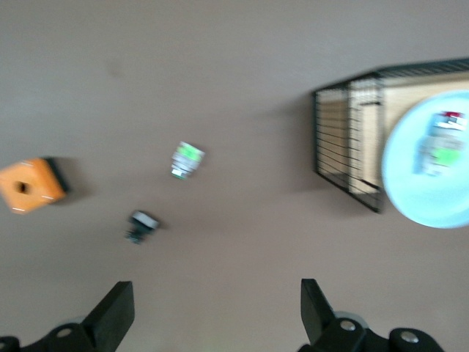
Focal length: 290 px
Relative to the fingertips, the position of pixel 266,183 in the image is higher.
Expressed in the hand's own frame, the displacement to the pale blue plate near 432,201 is 29.0 centimetres to the right, 1.0 centimetres up and 24.0 centimetres forward.
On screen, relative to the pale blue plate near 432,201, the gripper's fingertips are lower.
